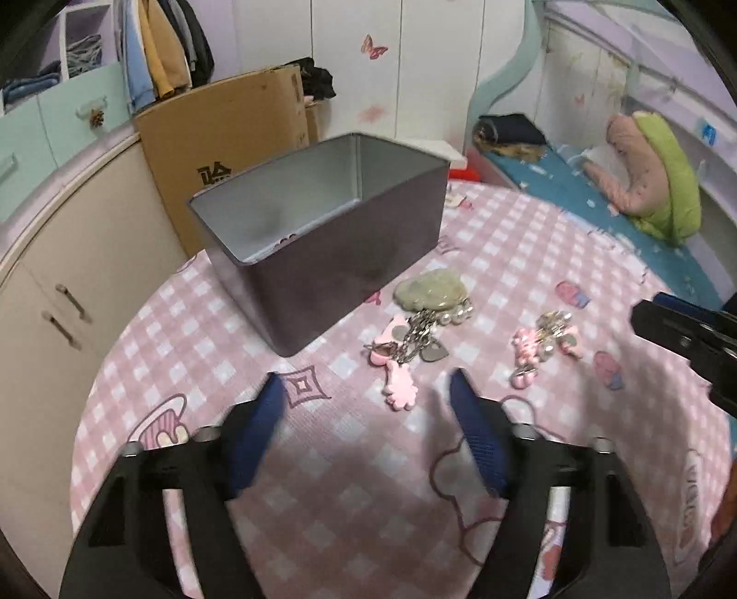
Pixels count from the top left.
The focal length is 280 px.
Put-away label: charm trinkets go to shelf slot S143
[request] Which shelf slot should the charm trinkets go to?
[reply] They should go to shelf slot S143.
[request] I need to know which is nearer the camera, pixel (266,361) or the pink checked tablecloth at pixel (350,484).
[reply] the pink checked tablecloth at pixel (350,484)
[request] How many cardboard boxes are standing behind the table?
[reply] There is one large cardboard box that's plain to see.
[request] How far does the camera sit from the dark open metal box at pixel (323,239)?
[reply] 0.121 m
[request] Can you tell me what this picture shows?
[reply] A gripper reaches over a round table with a pink and white checked cloth, where an open grey box, a greenish stone and some pink and silver charm trinkets sit in a bedroom-like space.
